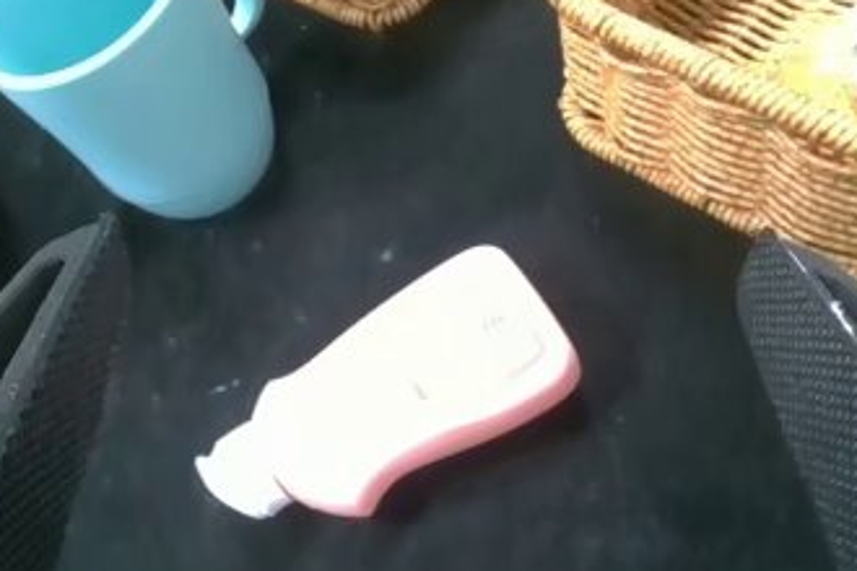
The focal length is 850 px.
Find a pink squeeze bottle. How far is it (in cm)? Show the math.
Pixel: (447, 367)
Endpoints: (236, 508), (543, 304)
Size in the image = √((543 − 236)² + (508 − 304)²) = 369 px
Real size ≈ 11.0 cm
Distance = focal length × real size / size in the image = 850 × 11.0 / 369 = 25.3 cm
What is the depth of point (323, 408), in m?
0.25
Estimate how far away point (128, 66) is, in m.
0.25
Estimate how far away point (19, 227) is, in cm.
35.9
